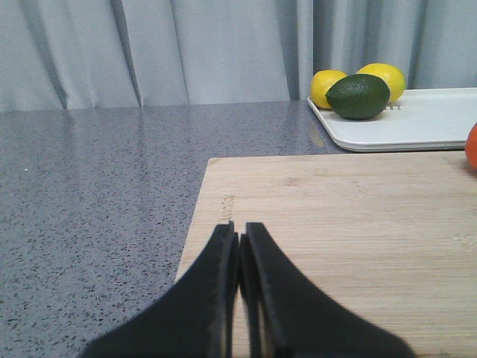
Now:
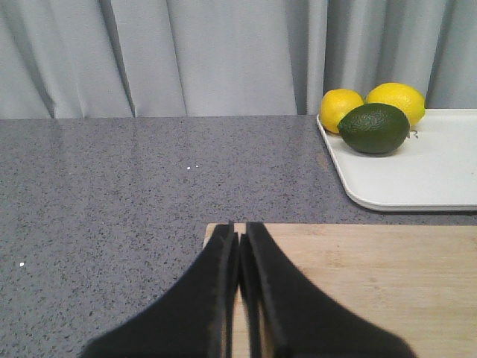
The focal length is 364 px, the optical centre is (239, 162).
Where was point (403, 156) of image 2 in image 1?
[386, 120]
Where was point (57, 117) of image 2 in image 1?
[69, 108]
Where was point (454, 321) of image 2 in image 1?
[426, 204]
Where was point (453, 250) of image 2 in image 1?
[428, 166]
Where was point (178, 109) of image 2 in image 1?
[181, 98]
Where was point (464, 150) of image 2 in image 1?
[443, 115]
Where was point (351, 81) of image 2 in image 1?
[338, 69]
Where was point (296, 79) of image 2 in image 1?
[288, 68]
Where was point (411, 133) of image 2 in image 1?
[395, 106]
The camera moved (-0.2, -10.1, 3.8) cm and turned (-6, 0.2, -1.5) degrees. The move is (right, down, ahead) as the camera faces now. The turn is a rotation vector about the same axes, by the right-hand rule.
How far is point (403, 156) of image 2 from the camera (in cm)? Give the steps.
Same point in image 1: (386, 120)
Lens distortion: small
Corrected for the turn = (386, 120) rotated by (6, -0.2, 1.5) degrees = (389, 85)
Shift in y = 85 - 156 = -71 px
Pixels from centre = 85 - 162 = -77 px
Depth = (focal length × move down - pixels from centre × move ahead) / shift = (364 × (-10.1) - (-77) × 3.8) / (-71) = (-3676.4 - (-292.6)) / (-71) = -3383.8 / (-71) = 47.7 cm
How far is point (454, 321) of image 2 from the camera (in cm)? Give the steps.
Same point in image 1: (426, 204)
Lens distortion: small
Corrected for the turn = (426, 204) rotated by (6, -0.2, 1.5) degrees = (422, 170)
Shift in y = 170 - 321 = -151 px
Pixels from centre = 170 - 162 = 8 px
Depth = (focal length × move down - pixels from centre × move ahead) / shift = (364 × (-10.1) - 8 × 3.8) / (-151) = (-3676.4 - 30.4) / (-151) = -3706.8 / (-151) = 24.5 cm
